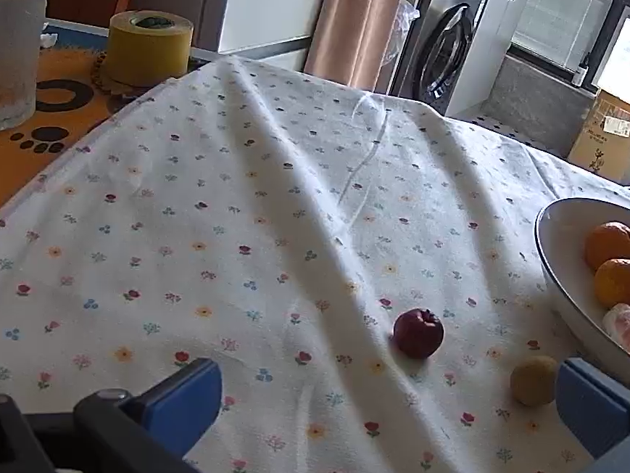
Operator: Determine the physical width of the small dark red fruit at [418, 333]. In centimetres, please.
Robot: Around 2.4 centimetres, I'd say.
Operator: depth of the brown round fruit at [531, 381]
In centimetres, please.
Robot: Somewhere near 25.1 centimetres.
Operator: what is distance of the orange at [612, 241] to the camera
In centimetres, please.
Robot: Estimated at 36.5 centimetres.
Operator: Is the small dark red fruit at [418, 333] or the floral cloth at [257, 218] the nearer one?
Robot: That would be the small dark red fruit.
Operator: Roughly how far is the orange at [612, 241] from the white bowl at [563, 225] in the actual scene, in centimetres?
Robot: They're about 3.8 centimetres apart.
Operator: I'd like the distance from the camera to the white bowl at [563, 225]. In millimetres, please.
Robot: Estimated at 370 millimetres.
